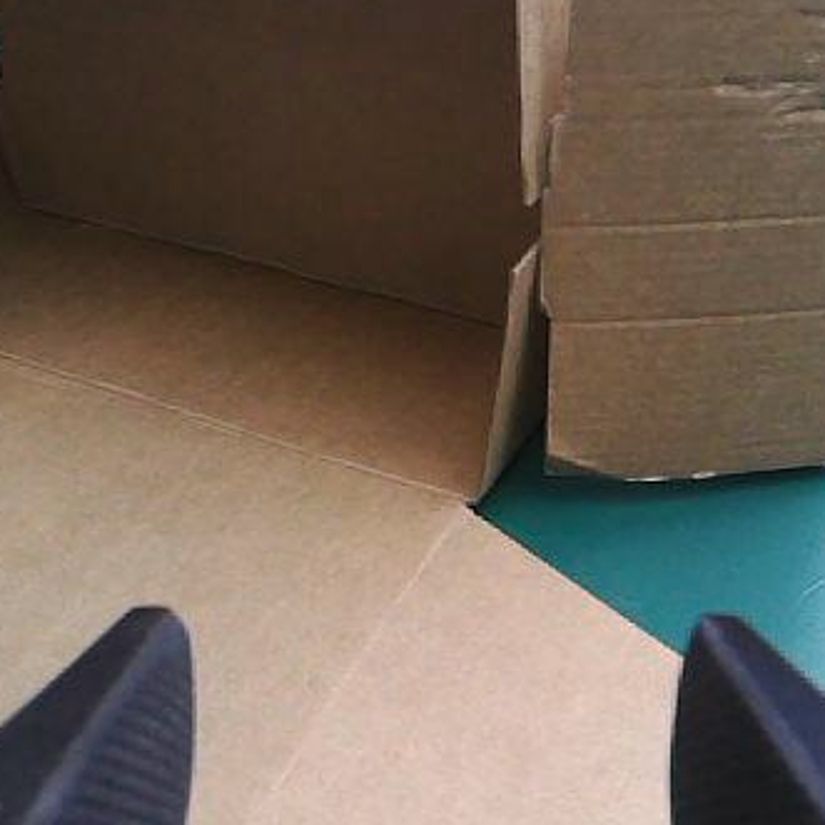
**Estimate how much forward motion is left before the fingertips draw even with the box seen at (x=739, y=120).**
Roughly 9.1 in

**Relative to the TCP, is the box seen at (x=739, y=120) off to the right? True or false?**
True

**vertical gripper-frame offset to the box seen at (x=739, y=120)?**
Up 0.8 in

